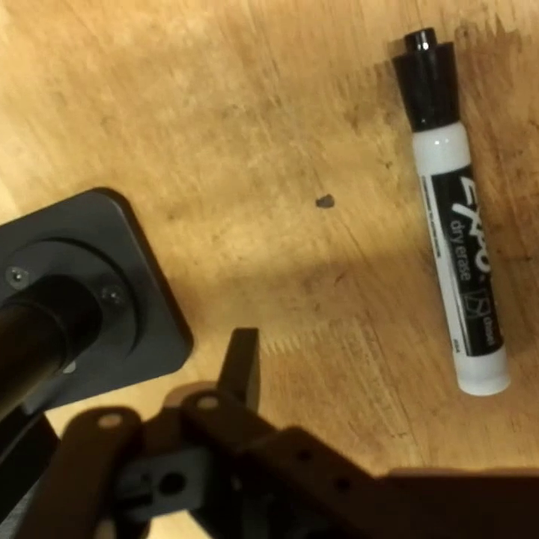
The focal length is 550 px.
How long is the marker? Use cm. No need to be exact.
12 centimetres
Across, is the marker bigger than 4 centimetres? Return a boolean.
False
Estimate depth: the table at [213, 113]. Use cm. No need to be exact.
19 centimetres
